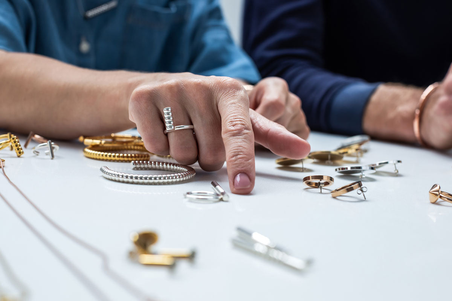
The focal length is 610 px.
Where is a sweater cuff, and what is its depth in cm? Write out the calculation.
Location: (350, 108)
Endpoints: (337, 133), (364, 82)
Size in the image = √((364 − 337)² + (133 − 82)²) = 58 px
Physical size ≈ 6.1 cm
Distance from the camera = focal length × physical size ÷ size in the image = 610 × 6.1 ÷ 58 = 64.2 cm
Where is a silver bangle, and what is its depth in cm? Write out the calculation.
Location: (151, 178)
Endpoints: (102, 174), (195, 172)
Size in the image = √((195 − 102)² + (174 − 172)²) = 93 px
Physical size ≈ 6.0 cm
Distance from the camera = focal length × physical size ÷ size in the image = 610 × 6.0 ÷ 93 = 39.4 cm
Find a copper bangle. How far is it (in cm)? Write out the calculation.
Location: (420, 111)
Endpoints: (417, 142), (432, 83)
Size in the image = √((432 − 417)² + (142 − 83)²) = 61 px
Physical size ≈ 5.8 cm
Distance from the camera = focal length × physical size ÷ size in the image = 610 × 5.8 ÷ 61 = 58.0 cm
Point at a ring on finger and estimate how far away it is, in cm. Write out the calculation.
Location: (171, 122)
Endpoints: (163, 115), (192, 129)
Size in the image = √((192 − 163)² + (129 − 115)²) = 32 px
Physical size ≈ 2.2 cm
Distance from the camera = focal length × physical size ÷ size in the image = 610 × 2.2 ÷ 32 = 41.9 cm
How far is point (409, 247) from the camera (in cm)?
31.2
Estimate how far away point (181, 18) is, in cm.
68.2
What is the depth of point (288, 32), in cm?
76.9
